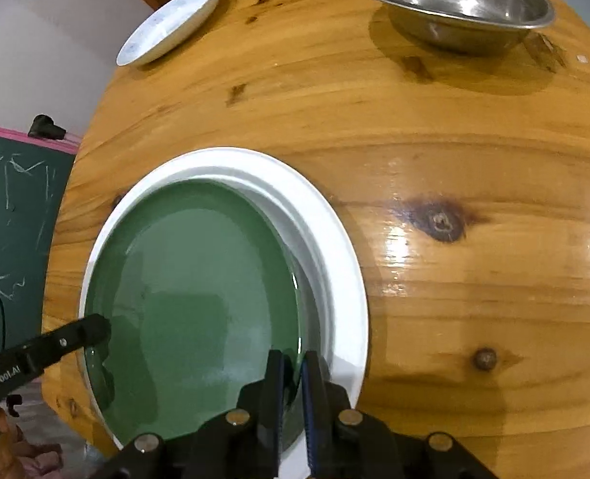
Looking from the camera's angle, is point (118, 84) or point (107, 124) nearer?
point (107, 124)

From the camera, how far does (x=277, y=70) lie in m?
0.201

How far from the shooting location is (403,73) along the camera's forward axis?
0.162 metres

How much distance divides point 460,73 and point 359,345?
7.02 inches

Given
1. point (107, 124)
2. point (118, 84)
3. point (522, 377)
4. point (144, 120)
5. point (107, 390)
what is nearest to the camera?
point (522, 377)

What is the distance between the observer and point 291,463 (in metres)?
0.100

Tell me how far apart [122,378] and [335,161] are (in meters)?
0.187

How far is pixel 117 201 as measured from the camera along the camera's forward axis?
232 mm

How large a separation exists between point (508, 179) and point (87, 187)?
0.373 metres

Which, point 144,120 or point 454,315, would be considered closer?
point 454,315

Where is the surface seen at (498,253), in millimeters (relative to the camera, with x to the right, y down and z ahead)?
(96, 3, 115)

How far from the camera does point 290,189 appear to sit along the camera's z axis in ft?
0.469

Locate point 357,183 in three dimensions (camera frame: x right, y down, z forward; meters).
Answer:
(0.032, -0.030, 0.151)

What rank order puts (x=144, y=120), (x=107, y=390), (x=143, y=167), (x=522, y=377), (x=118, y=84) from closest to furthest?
(x=522, y=377) < (x=107, y=390) < (x=143, y=167) < (x=144, y=120) < (x=118, y=84)

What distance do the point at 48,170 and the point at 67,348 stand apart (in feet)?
1.810

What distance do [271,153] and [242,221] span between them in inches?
2.43

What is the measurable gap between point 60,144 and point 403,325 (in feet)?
2.384

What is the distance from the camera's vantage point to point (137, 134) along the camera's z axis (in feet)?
0.825

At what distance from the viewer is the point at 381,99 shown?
16.1 cm

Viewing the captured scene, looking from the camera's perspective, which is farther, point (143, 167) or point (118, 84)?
point (118, 84)

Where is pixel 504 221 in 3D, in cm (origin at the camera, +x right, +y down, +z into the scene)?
(10.2, -1.3, 11.8)

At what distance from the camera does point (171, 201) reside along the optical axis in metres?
0.161

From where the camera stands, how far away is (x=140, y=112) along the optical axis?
266mm
